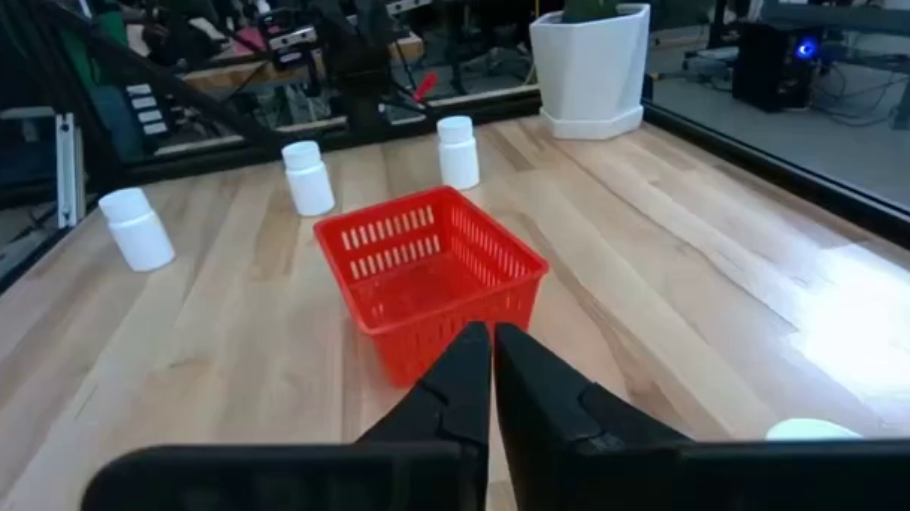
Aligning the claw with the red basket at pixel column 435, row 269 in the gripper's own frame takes 3 cm to the left and 8 cm down.
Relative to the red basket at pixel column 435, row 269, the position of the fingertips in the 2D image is lower.
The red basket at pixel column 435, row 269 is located 28 cm from the end effector's fingertips.
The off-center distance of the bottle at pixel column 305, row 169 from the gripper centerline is 16 cm to the left.
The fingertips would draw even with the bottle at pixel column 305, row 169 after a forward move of 40 cm.
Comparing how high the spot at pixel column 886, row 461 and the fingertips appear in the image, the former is lower.
